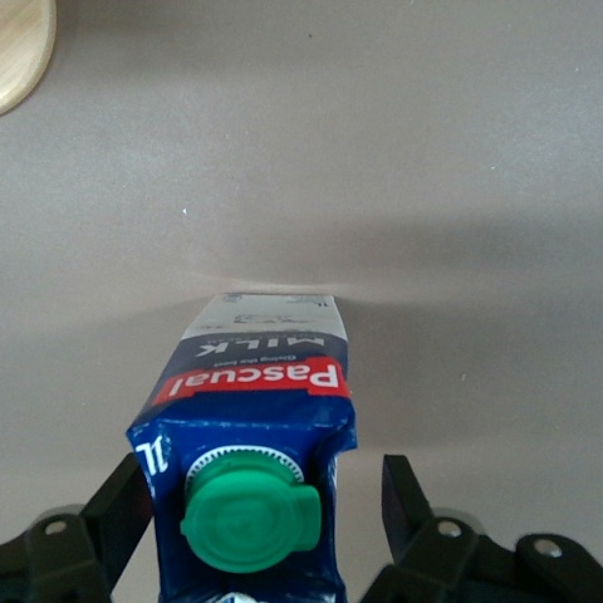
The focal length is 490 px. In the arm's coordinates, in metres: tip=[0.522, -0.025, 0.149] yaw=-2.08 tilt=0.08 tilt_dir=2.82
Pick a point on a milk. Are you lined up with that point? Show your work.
Milk: pixel (248, 466)
Where the gripper would land: (266, 490)
Error right in the image ~ -0.003 m
Error up in the image ~ 0.027 m
Image right, in the arm's axes = (cos(yaw), sin(yaw)) = (cos(-2.08), sin(-2.08)) = (-0.487, -0.873)
Image up, in the arm's axes = (-sin(yaw), cos(yaw)) = (0.873, -0.487)
Move = error right * image right + error up * image up = -0.003 * (-0.487, -0.873) + 0.027 * (0.873, -0.487) = (0.025, -0.011) m
Target = tip + move = (0.522, -0.025) + (0.025, -0.011) = (0.547, -0.036) m
Distance to move = sqrt(0.025**2 + (-0.011)**2) = 0.027 m
Lined up (within 0.02 m)? 0.027 >= 0.02, so no
